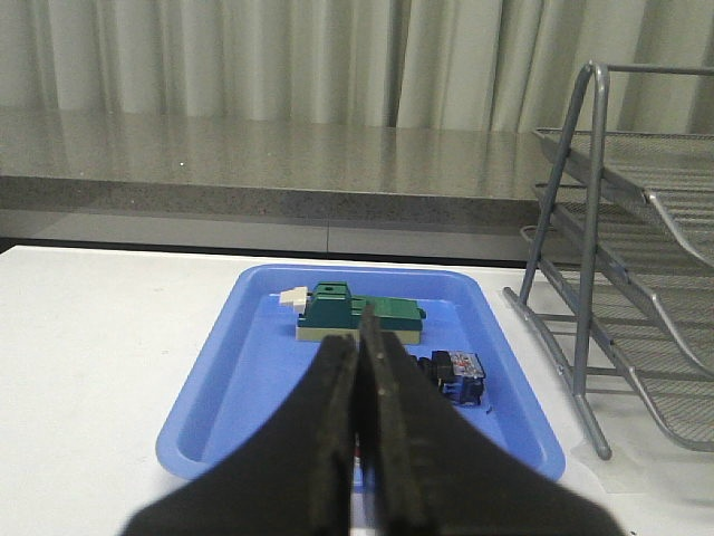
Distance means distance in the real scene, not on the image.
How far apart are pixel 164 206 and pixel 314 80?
0.688m

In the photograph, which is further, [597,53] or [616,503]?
[597,53]

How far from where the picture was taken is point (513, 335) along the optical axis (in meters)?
0.572

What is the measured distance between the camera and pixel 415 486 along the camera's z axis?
2.54 inches

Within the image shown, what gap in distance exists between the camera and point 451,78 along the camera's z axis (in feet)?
4.254

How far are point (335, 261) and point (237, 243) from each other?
137mm

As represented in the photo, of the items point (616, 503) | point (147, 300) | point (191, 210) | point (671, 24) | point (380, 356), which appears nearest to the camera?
point (380, 356)

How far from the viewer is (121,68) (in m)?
1.290

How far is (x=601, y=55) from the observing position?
4.218ft

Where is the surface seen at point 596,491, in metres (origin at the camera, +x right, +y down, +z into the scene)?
(0.161, 0.168, 0.373)

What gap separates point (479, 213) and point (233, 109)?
86.3cm

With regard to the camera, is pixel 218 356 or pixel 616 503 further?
pixel 218 356

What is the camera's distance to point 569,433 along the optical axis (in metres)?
0.428

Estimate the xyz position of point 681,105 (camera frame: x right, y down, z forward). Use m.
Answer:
(0.763, -0.325, 1.302)

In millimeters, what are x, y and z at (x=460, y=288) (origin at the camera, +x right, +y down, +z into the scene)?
(115, 51, 617)

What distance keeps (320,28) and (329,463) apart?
1.287 m

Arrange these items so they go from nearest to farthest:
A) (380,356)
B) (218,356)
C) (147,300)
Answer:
(380,356), (218,356), (147,300)

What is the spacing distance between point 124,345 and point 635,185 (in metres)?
0.455

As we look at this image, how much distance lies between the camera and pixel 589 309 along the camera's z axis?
0.436 m

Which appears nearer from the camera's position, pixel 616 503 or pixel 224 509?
pixel 224 509

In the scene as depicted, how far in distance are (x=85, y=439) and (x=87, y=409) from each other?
0.037 meters

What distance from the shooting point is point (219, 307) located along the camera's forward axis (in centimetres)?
60.2

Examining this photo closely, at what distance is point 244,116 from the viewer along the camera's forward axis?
1.361 metres
